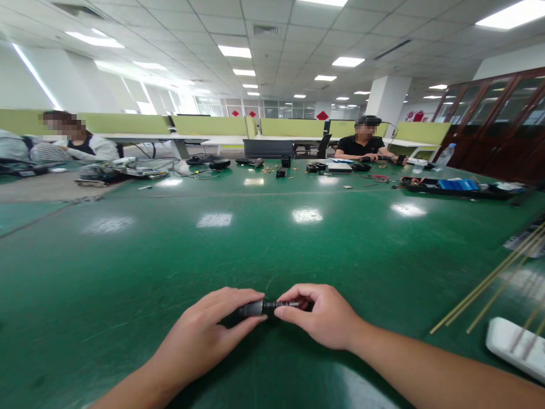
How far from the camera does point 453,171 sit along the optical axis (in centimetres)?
109.1

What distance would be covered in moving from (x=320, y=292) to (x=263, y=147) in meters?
1.66

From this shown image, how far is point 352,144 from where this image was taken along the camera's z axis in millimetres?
1606

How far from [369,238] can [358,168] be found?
2.634 ft

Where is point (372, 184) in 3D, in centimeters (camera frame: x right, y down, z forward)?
(52.8, -14.2, 85.3)

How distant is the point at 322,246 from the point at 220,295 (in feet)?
0.89

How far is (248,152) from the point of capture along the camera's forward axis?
1.68 m

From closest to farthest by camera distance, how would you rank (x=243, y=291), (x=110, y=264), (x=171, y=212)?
(x=243, y=291) < (x=110, y=264) < (x=171, y=212)

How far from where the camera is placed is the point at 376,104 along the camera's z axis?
4977 mm

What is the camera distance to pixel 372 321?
260 millimetres

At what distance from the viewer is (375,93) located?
15.364ft

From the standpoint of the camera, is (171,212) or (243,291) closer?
(243,291)

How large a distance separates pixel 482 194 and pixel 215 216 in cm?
116.0

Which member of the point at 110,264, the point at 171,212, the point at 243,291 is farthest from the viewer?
the point at 171,212

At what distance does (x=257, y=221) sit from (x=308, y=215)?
6.83 inches

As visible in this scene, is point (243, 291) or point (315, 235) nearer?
point (243, 291)

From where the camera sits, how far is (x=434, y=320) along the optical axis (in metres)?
0.25

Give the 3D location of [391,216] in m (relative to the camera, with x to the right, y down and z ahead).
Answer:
(0.417, 0.054, 0.556)

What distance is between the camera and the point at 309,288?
0.27 meters

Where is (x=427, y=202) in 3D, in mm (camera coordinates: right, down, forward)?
(648, -12, 640)

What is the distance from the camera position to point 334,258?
396 millimetres

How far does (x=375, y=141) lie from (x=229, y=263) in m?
1.78
